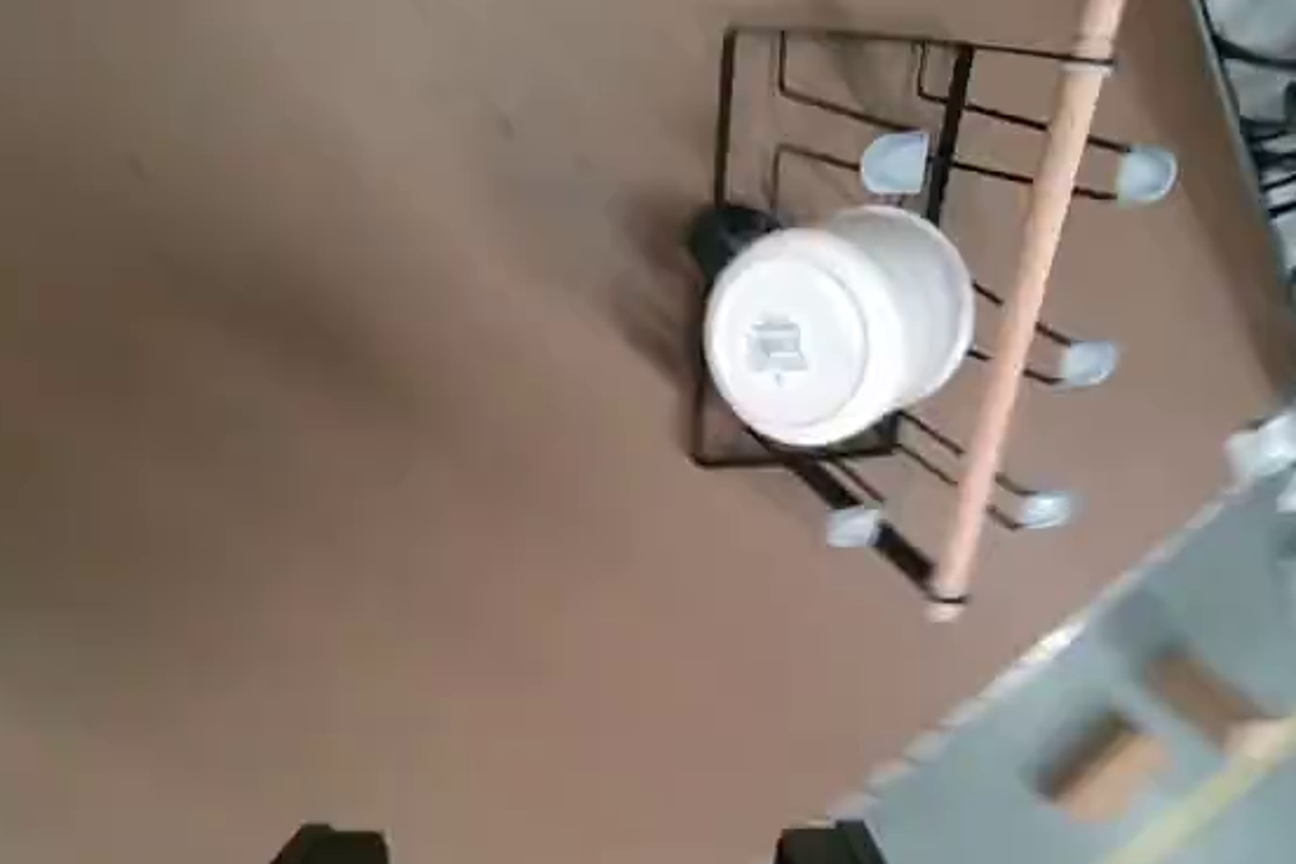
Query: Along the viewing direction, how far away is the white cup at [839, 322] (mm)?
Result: The white cup at [839, 322] sits about 356 mm away.
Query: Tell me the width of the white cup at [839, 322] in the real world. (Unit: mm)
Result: I'd estimate 85 mm.
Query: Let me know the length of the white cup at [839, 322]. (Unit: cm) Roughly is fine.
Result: It's 13 cm long.
